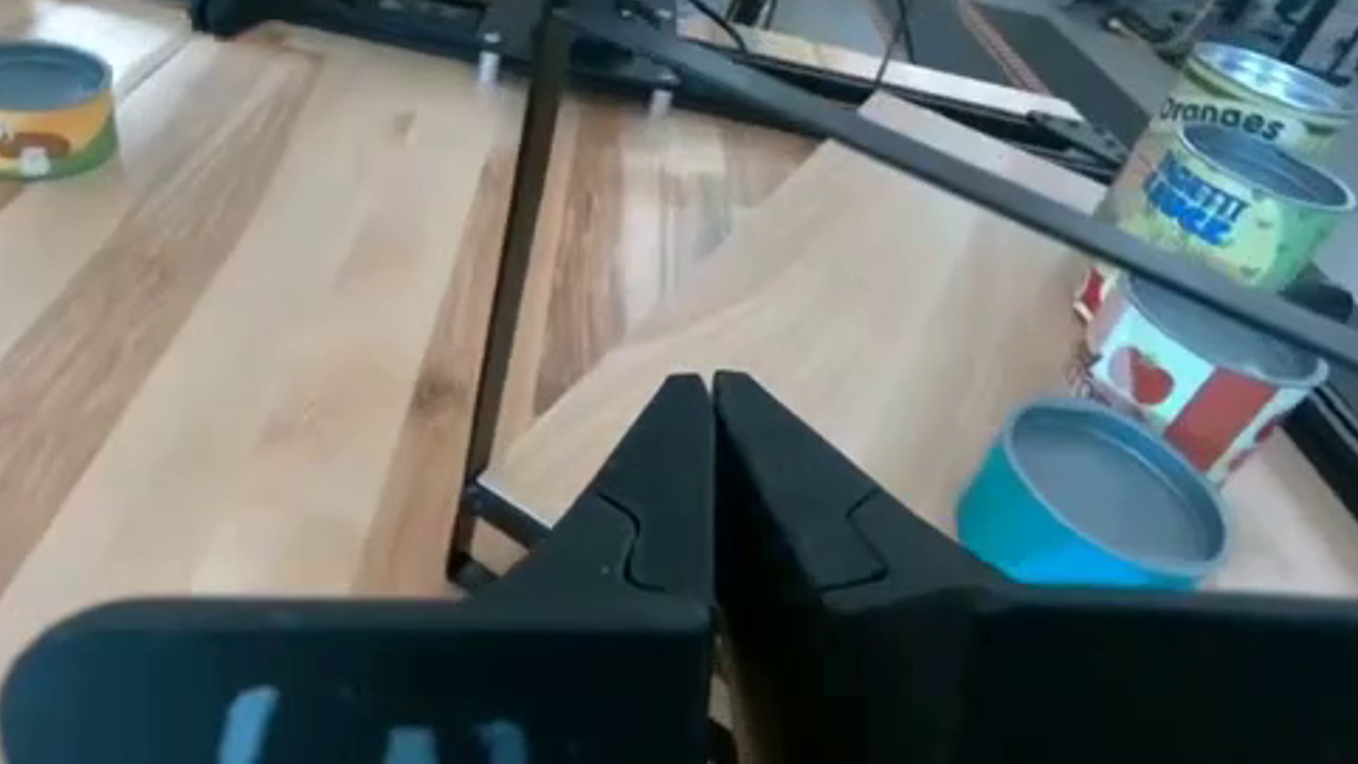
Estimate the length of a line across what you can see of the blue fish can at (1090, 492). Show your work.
True size: about 7.0 cm
Edges: (971, 487), (1219, 498)
Size in the image = sqrt((1219 - 971)^2 + (498 - 487)^2) = 248 px
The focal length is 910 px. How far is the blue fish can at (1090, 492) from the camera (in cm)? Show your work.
Distance = focal length * true size / size in the image = 910 * 7.0 / 248 = 25.7 cm
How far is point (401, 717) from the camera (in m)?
0.035
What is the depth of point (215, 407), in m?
0.308
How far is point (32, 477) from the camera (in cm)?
27.1
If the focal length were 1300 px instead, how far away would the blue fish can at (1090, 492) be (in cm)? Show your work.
Distance = focal length * true size / size in the image = 1300 * 7.0 / 248 = 36.7 cm
